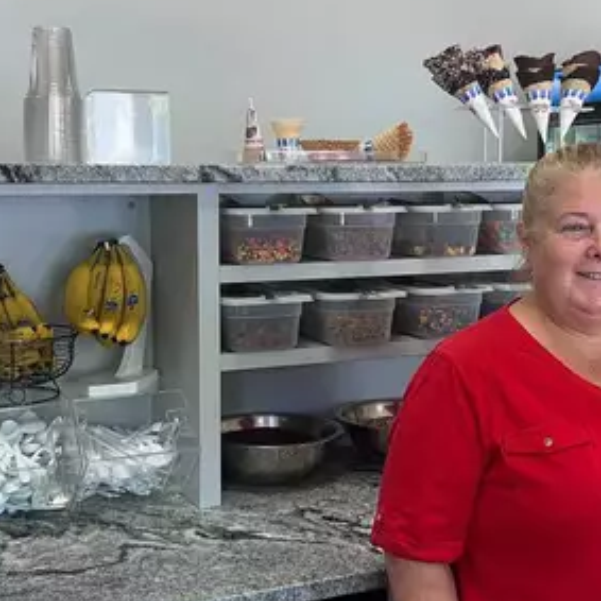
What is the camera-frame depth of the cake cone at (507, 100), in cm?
249.8
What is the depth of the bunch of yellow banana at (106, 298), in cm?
235.7
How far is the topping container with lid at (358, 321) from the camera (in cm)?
241.8
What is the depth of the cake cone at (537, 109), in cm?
247.7
